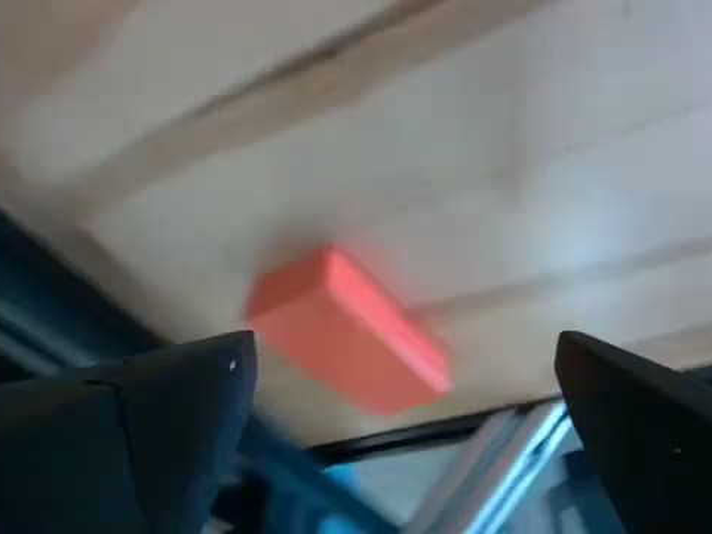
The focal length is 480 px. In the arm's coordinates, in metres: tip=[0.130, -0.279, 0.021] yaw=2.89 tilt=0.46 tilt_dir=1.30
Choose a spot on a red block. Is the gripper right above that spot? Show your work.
Red block: pixel (325, 318)
Spot straight below the gripper: (402, 248)
Error right in the picture ≈ -0.022 m
Error up in the picture ≈ -0.019 m
Picture right, in the arm's axes = (cos(yaw), sin(yaw)) = (cos(2.89), sin(2.89)) = (-0.969, 0.249)
Picture up, in the arm's axes = (-sin(yaw), cos(yaw)) = (-0.249, -0.969)
Move = error right · picture right + error up · picture up = -0.022 · (-0.969, 0.249) + (-0.019) · (-0.249, -0.969) = (0.026, 0.013) m
New position = tip + move = (0.130, -0.279) + (0.026, 0.013) = (0.156, -0.266) m
Length of the move = √(0.026² + 0.013²) = 0.029 m
Lined up (within 0.02 m)? 0.029 ≥ 0.02, so no
